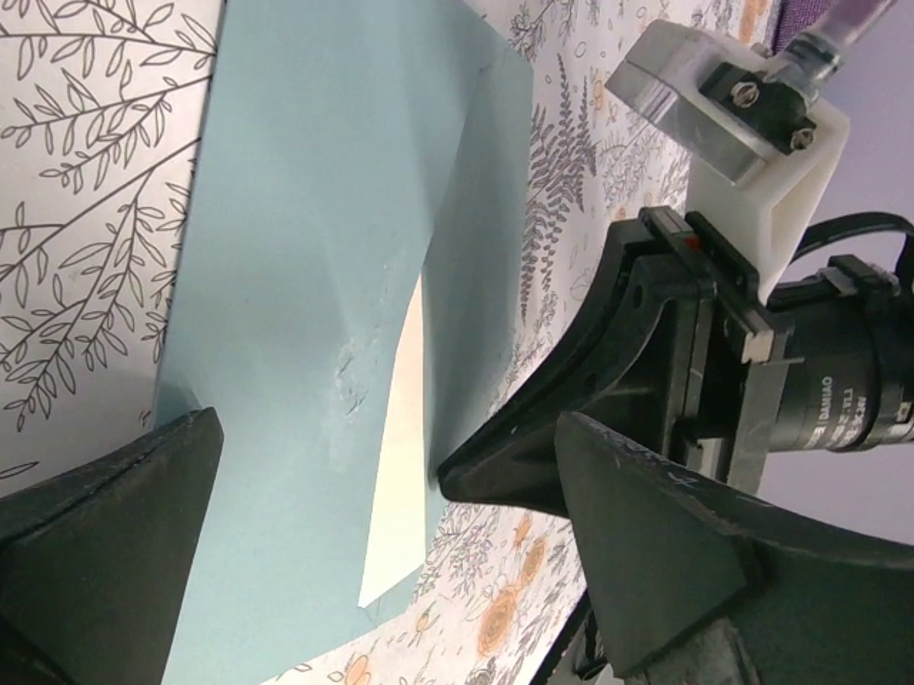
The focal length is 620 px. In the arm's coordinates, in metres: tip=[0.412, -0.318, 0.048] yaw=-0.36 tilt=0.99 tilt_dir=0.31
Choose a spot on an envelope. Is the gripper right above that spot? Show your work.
Envelope: pixel (357, 191)
Where the gripper would land: (282, 389)
Error right in the picture ≈ 0.027 m
Error up in the picture ≈ 0.052 m
Picture right, in the arm's axes = (cos(yaw), sin(yaw)) = (cos(-0.36), sin(-0.36)) = (0.936, -0.352)
Picture up, in the arm's axes = (-sin(yaw), cos(yaw)) = (0.352, 0.936)
Move = error right × picture right + error up × picture up = 0.027 × (0.936, -0.352) + 0.052 × (0.352, 0.936) = (0.044, 0.039) m
Target = tip + move = (0.412, -0.318) + (0.044, 0.039) = (0.456, -0.279) m
Distance to move = √(0.044² + 0.039²) = 0.059 m
Lined up (within 0.02 m)? 0.059 ≥ 0.02, so no
